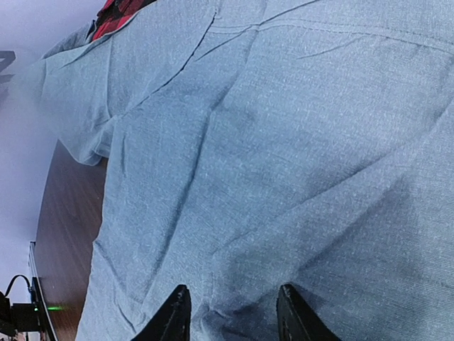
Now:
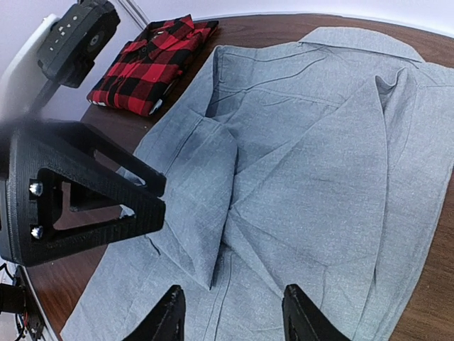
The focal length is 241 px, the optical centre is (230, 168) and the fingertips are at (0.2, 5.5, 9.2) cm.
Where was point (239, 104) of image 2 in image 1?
[244, 55]
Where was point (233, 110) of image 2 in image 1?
[233, 70]
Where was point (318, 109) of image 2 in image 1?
[435, 64]
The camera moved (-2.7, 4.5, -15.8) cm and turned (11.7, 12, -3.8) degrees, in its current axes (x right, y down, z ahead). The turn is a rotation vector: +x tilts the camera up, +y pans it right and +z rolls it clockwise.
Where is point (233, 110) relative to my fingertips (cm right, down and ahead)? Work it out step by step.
In image 1: (233, 70)
Lens distortion: small
Without the rotation = (233, 70) rotated by (-11.7, -12, 3.8) degrees = (188, 121)
Shift in x = 188 − 233 = -45 px
Pixels from centre = 188 − 230 = -42 px
Depth = (focal length × move right − pixels from centre × move ahead) ÷ shift = (241 × (-2.7) − (-42) × (-15.8)) ÷ (-45) = (-650.7 − 663.6) ÷ (-45) = -1314.3 ÷ (-45) = 29.2 cm
Right of the camera ≈ 0.4 cm
Down from the camera ≈ -7.2 cm
Offset = (right, down, depth) − fingertips = (0.4, -7.2, 29.2) − (0.2, 5.5, 9.2) = (0.2, -12.7, 20.0) cm
Would closing now pinch that exact spot? no
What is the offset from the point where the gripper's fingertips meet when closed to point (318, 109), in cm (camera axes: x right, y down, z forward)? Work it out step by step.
In image 1: (435, 64)
Lens distortion: too large to triangulate
Depth by eye ≈ 24.9 cm
Right of the camera ≈ 9.8 cm
Down from the camera ≈ -6.6 cm
Offset = (right, down, depth) − fingertips = (9.8, -6.6, 24.9) − (0.2, 5.5, 9.2) = (9.6, -12.1, 15.7) cm
Would closing now pinch that exact spot? no
